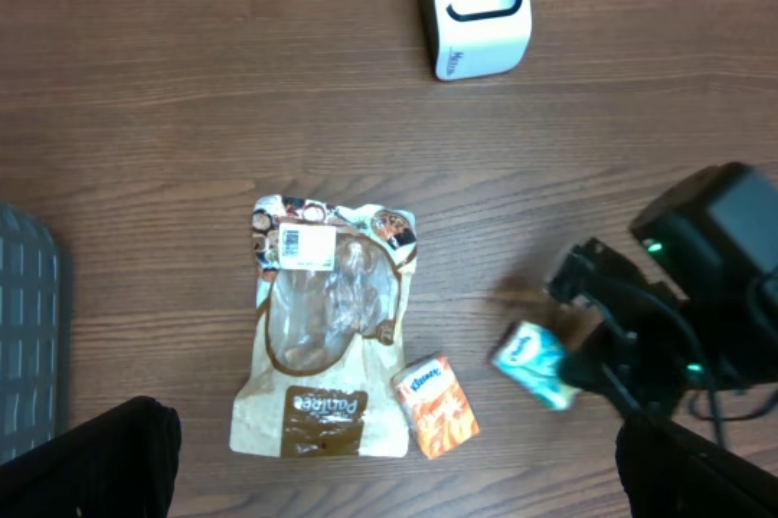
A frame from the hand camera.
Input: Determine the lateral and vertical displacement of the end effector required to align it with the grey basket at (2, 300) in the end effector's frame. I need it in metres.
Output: Aligning the claw with the grey basket at (2, 300) in the gripper frame takes 0.265 m left and 0.088 m down.
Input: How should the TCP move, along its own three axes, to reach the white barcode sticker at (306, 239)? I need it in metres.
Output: You'd move 0.080 m left, 0.092 m down and 0.305 m forward.
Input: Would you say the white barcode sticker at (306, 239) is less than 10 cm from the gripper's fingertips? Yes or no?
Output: No.
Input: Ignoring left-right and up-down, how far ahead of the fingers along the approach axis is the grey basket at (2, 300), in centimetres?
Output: That'd be 19.6 cm.
